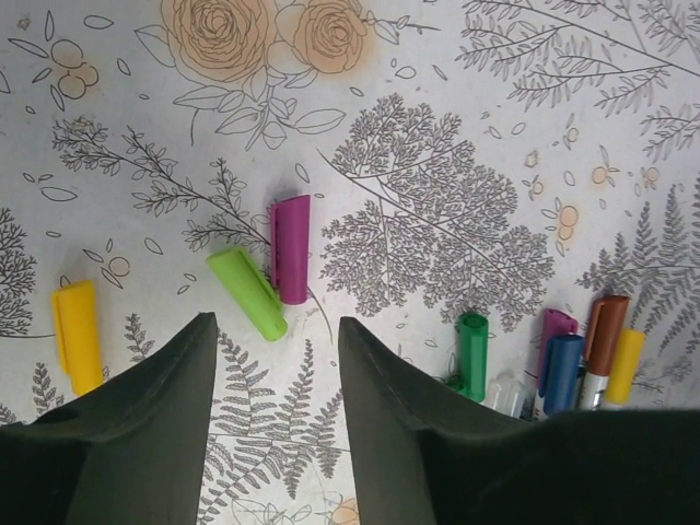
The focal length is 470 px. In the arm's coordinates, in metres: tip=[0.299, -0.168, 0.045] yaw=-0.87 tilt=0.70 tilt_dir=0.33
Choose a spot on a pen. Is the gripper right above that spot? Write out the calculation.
Pen: pixel (608, 308)
Spot straight below the gripper: (258, 299)
Error right in the image ≈ 0.177 m
Error up in the image ≈ -0.020 m
Image right, in the arm's axes = (cos(yaw), sin(yaw)) = (cos(-0.87), sin(-0.87)) = (0.645, -0.764)
Image up, in the arm's axes = (-sin(yaw), cos(yaw)) = (0.764, 0.645)
Move = error right · image right + error up · image up = 0.177 · (0.645, -0.764) + (-0.020) · (0.764, 0.645) = (0.099, -0.148) m
Target = tip + move = (0.299, -0.168) + (0.099, -0.148) = (0.398, -0.316) m
Length of the move = √(0.099² + (-0.148)²) = 0.178 m
Lined up (within 0.02 m)? 0.178 ≥ 0.02, so no
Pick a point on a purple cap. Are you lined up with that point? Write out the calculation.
Purple cap: pixel (290, 213)
Spot straight below the gripper: (258, 299)
Error right in the image ≈ 0.011 m
Error up in the image ≈ 0.032 m
Image right, in the arm's axes = (cos(yaw), sin(yaw)) = (cos(-0.87), sin(-0.87)) = (0.645, -0.764)
Image up, in the arm's axes = (-sin(yaw), cos(yaw)) = (0.764, 0.645)
Move = error right · image right + error up · image up = 0.011 · (0.645, -0.764) + 0.032 · (0.764, 0.645) = (0.032, 0.012) m
Target = tip + move = (0.299, -0.168) + (0.032, 0.012) = (0.331, -0.156) m
Length of the move = √(0.032² + 0.012²) = 0.034 m
Lined up (within 0.02 m)? 0.034 ≥ 0.02, so no
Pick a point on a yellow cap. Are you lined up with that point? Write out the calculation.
Yellow cap: pixel (71, 300)
Spot straight below the gripper: (258, 299)
Error right in the image ≈ -0.066 m
Error up in the image ≈ 0.004 m
Image right, in the arm's axes = (cos(yaw), sin(yaw)) = (cos(-0.87), sin(-0.87)) = (0.645, -0.764)
Image up, in the arm's axes = (-sin(yaw), cos(yaw)) = (0.764, 0.645)
Move = error right · image right + error up · image up = -0.066 · (0.645, -0.764) + 0.004 · (0.764, 0.645) = (-0.040, 0.053) m
Target = tip + move = (0.299, -0.168) + (-0.040, 0.053) = (0.259, -0.115) m
Length of the move = √((-0.040)² + 0.053²) = 0.066 m
Lined up (within 0.02 m)? 0.066 ≥ 0.02, so no
